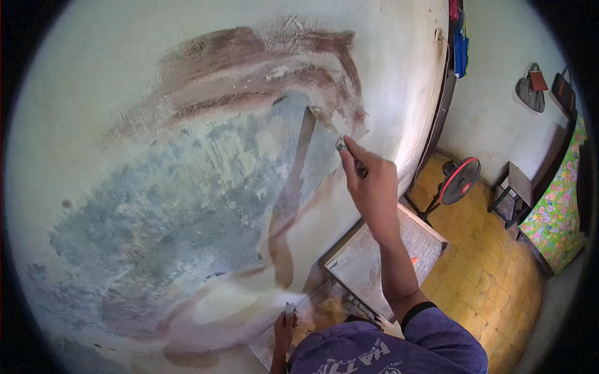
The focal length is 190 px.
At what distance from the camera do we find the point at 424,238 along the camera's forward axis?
0.830 metres

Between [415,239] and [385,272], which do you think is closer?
[385,272]

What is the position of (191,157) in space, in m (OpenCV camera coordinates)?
(-0.147, -0.042, 0.228)

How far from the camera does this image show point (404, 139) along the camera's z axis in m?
0.837

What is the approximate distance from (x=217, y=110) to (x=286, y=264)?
23.29 inches

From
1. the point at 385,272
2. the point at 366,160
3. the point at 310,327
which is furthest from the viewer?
the point at 310,327

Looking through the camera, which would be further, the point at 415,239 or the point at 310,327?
the point at 310,327

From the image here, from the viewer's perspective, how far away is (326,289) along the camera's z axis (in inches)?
53.74

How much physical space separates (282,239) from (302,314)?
3.774 ft

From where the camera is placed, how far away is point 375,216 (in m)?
0.253

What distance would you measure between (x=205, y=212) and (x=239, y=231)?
0.105m

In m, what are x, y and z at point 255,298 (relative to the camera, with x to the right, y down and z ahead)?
(-0.181, 0.455, 0.682)

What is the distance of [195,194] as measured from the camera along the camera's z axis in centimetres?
26.4

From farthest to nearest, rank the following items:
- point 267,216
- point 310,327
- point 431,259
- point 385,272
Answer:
point 310,327
point 431,259
point 267,216
point 385,272

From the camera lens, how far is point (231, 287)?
1.642 feet

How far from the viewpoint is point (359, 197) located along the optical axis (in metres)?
0.262

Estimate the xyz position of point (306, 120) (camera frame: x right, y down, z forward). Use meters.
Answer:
(0.012, -0.125, 0.340)

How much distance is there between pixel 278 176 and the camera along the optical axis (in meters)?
0.376

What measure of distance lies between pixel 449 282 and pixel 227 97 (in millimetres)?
2023

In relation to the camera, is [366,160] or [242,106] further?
[366,160]

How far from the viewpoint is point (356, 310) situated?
1.180 meters

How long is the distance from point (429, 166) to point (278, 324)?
2299 millimetres

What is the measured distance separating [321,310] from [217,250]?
1.304 meters
